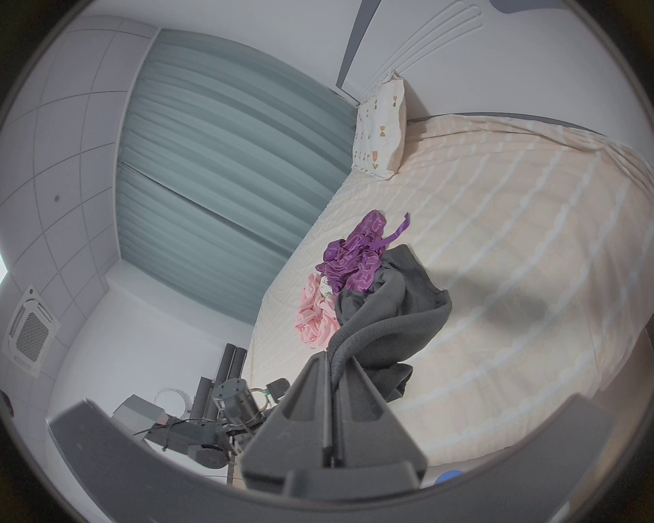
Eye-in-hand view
Please report the distance between the lens and the point at x=204, y=394. Roughly is fine.
About 1.8 metres from the camera.
Please report the distance between the lens and the point at x=279, y=307. Roughly is fine.
About 1.2 metres from the camera.
Please report the distance between the lens and the point at x=197, y=330. Roughly is fine.
About 2.3 metres from the camera.
Please report the distance between the lens and the point at x=176, y=188. Roughly is fine.
About 1.5 metres from the camera.
Please report the distance between the lens and the point at x=221, y=374. Roughly is fine.
About 2.1 metres from the camera.
